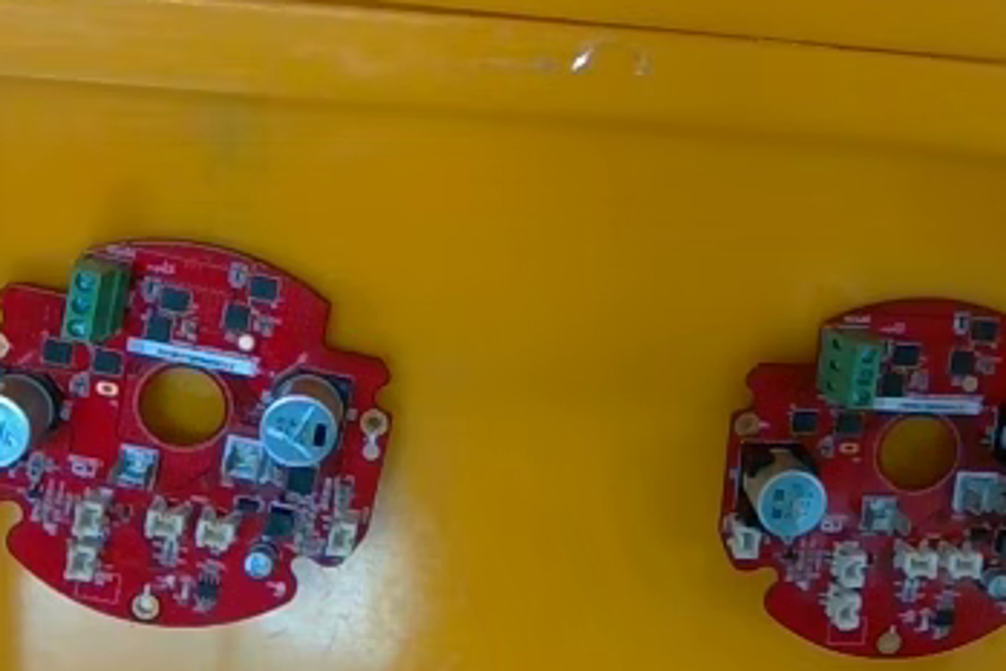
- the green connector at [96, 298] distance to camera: 9 inches.
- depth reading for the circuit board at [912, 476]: 11 inches.
